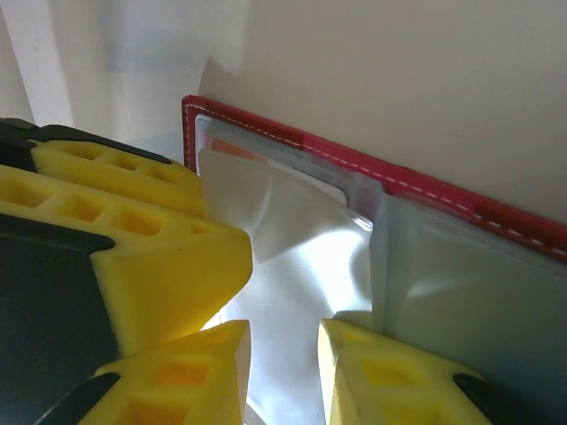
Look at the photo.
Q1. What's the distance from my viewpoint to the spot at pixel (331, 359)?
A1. 7.6 centimetres

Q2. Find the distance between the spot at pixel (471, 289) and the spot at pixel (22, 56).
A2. 52.5 centimetres

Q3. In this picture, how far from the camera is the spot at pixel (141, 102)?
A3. 15.9 centimetres

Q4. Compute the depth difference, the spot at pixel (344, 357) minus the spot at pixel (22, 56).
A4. -33.9 centimetres

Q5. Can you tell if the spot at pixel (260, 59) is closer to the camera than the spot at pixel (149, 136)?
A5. Yes

